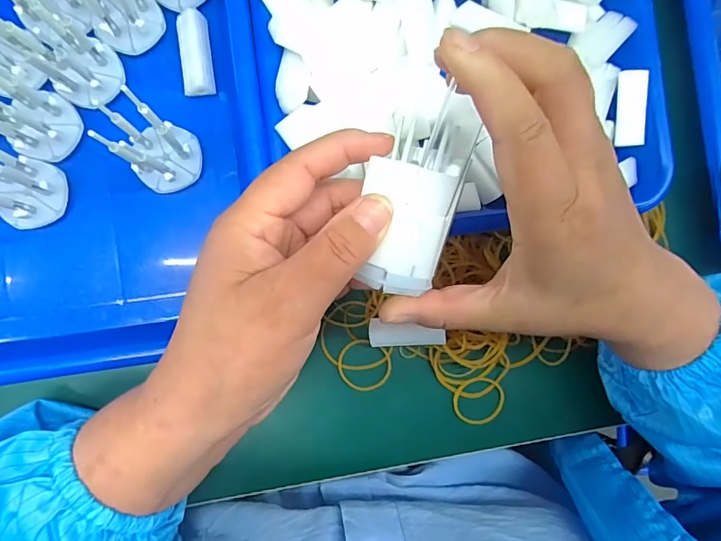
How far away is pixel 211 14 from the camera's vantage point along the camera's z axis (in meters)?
0.277

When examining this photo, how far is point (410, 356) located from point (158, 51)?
0.791 feet

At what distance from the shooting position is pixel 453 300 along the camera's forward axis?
201 mm

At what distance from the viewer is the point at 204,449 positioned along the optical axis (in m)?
0.190

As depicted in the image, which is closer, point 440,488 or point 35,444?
point 35,444

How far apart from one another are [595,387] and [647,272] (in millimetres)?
114

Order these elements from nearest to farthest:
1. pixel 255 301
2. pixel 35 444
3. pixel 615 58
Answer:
pixel 255 301, pixel 35 444, pixel 615 58

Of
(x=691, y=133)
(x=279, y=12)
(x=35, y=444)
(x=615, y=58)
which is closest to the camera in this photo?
(x=35, y=444)

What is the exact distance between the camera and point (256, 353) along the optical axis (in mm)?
172

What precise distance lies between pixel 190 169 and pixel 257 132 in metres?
0.046

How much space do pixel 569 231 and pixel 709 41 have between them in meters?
0.253

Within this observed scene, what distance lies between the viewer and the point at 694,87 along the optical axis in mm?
322

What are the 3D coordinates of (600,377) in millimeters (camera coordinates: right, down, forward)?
(153, 68, 289)

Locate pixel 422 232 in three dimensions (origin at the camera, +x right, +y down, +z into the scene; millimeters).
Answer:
(26, -16, 190)

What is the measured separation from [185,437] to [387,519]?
120mm

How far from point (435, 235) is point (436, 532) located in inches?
6.11

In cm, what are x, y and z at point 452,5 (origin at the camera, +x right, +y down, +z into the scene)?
(5.8, -16.6, 28.5)

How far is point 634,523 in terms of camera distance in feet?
0.713

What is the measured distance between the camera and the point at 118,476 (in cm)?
18.6

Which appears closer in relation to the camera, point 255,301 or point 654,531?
point 255,301

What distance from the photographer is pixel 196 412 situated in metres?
0.178

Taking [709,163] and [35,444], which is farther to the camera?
[709,163]

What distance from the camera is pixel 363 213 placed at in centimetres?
18.4
